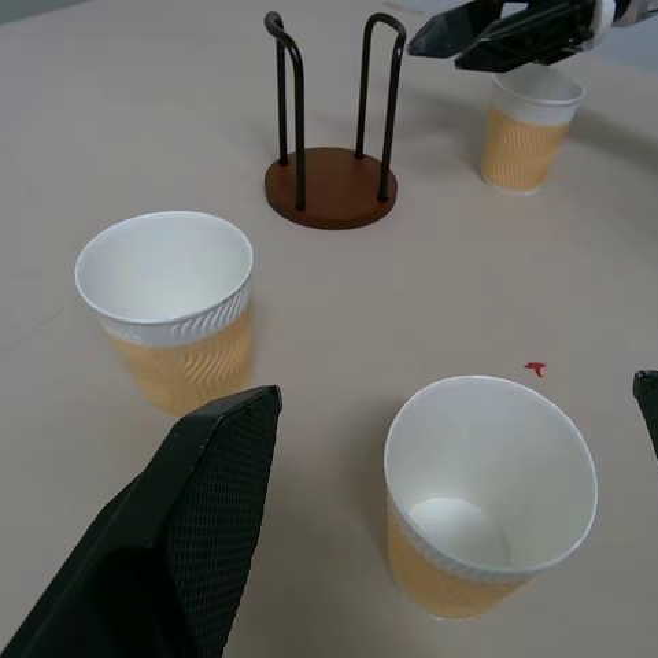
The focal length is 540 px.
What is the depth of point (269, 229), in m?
0.374
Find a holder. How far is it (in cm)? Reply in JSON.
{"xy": [336, 188], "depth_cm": 40.4}
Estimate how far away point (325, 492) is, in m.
0.254
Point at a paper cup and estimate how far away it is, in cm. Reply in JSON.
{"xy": [490, 469], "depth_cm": 23.4}
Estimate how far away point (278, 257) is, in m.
0.355
